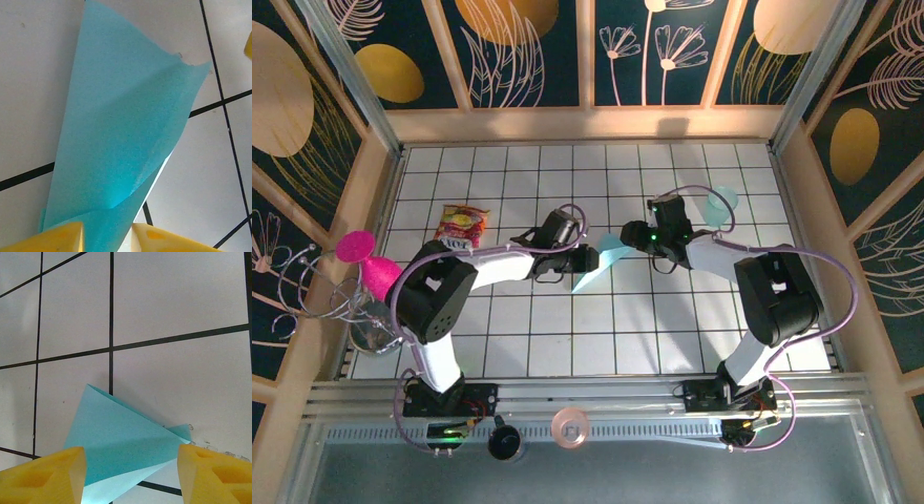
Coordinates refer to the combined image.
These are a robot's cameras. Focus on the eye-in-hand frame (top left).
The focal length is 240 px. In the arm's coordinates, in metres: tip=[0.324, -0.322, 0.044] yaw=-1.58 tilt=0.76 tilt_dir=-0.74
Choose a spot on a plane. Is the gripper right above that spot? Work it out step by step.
Plane: pixel (123, 138)
Spot straight below the gripper: (72, 219)
Error right in the image ~ 0.030 m
Error up in the image ~ 0.041 m
Image right, in the arm's axes = (cos(yaw), sin(yaw)) = (cos(-1.58), sin(-1.58)) = (-0.009, -1.000)
Image up, in the arm's axes = (-sin(yaw), cos(yaw)) = (1.000, -0.009)
Move = error right * image right + error up * image up = 0.030 * (-0.009, -1.000) + 0.041 * (1.000, -0.009) = (0.041, -0.030) m
New position = tip + move = (0.324, -0.322) + (0.041, -0.030) = (0.365, -0.352) m
Length of the move = sqrt(0.041**2 + (-0.030)**2) = 0.051 m
Lined up (within 0.02 m)? 0.051 >= 0.02, so no
